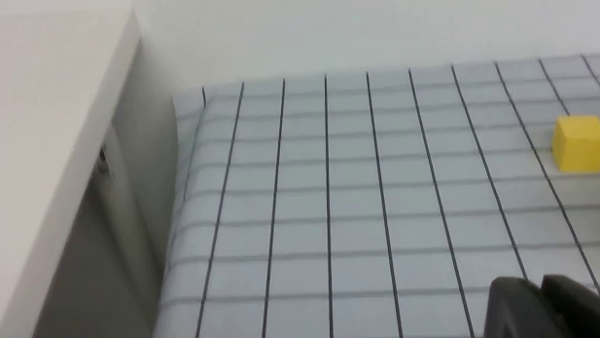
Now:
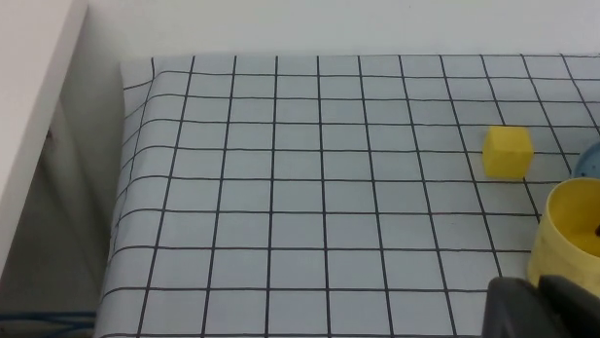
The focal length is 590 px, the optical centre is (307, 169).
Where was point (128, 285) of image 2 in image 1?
[185, 297]
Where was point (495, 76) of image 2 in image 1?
[556, 77]
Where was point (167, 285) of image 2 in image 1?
[225, 295]
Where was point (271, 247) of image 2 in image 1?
[332, 253]
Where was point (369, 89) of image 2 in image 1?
[422, 97]
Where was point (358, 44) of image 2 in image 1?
[407, 58]
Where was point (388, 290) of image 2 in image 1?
[463, 292]
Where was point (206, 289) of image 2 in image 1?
[266, 297]
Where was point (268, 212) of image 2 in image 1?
[327, 220]
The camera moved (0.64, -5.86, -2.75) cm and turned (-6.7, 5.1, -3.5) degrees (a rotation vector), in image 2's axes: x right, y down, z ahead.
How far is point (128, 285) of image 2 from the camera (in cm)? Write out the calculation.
Same point in image 1: (185, 297)
Lens distortion: small
Corrected for the turn = (185, 297) rotated by (6.7, -5.1, 3.5) degrees = (126, 219)
Parallax in y = 219 - 285 = -66 px
Pixels from centre = 219 - 169 = 50 px
Depth = (focal length × move down - pixels from centre × move ahead) / parallax = (590 × (-5.86) - 50 × (-2.75)) / (-66) = (-3457.4 - (-137.5)) / (-66) = -3319.9 / (-66) = 50.3 cm
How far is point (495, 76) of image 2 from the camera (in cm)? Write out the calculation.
Same point in image 1: (556, 77)
Lens distortion: small
Corrected for the turn = (556, 77) rotated by (6.7, -5.1, 3.5) degrees = (508, 23)
Parallax in y = 23 - 76 = -53 px
Pixels from centre = 23 - 169 = -146 px
Depth = (focal length × move down - pixels from centre × move ahead) / parallax = (590 × (-5.86) - (-146) × (-2.75)) / (-53) = (-3457.4 - 401.5) / (-53) = -3858.9 / (-53) = 72.8 cm
